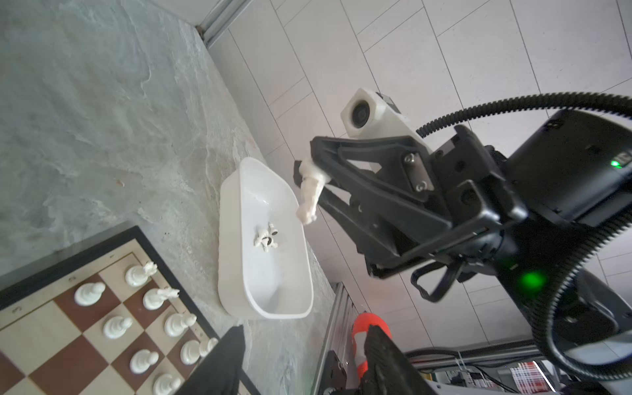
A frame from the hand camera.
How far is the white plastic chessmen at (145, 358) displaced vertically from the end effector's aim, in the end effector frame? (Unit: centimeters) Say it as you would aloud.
Down by eleven centimetres.
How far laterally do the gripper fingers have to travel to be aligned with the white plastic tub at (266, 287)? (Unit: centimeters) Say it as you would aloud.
Left by six centimetres.
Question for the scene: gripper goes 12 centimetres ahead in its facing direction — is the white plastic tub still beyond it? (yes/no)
Yes.
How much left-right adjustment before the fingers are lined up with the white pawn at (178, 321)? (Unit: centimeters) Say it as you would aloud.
Left by twelve centimetres.
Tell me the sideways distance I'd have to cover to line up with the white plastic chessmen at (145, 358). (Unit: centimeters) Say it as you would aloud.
Left by fourteen centimetres.
